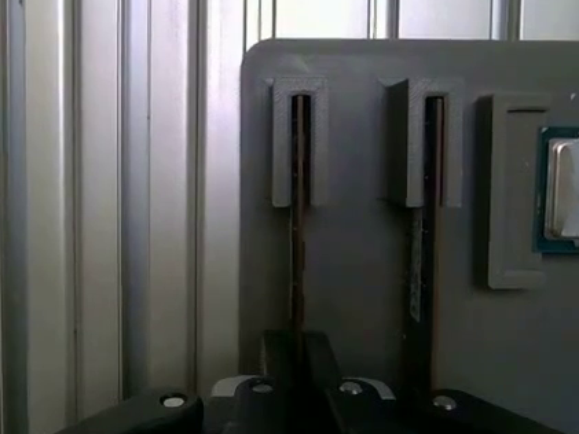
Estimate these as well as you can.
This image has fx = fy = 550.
Question: What's the extra depth of the ram at pixel [300, 169] beyond the spot at [475, 401]? (in centimeters)
Answer: 4.1

Question: At what distance from the camera does the spot at [414, 138] appear? (in centimeters)
Answer: 15.5

Question: 10 cm — is the spot at [465, 203] closer than that to the camera? Answer yes or no.
Answer: no

